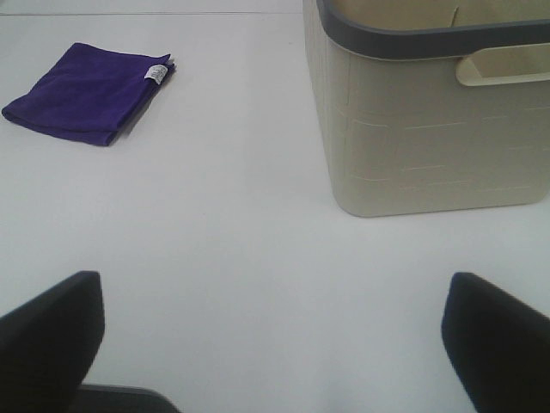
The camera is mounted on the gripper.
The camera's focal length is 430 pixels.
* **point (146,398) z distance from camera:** 13.0 in
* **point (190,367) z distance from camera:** 13.6 in
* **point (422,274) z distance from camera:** 15.1 in
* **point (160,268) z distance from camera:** 15.9 in
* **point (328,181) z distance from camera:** 18.1 in
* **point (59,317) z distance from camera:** 3.8 in
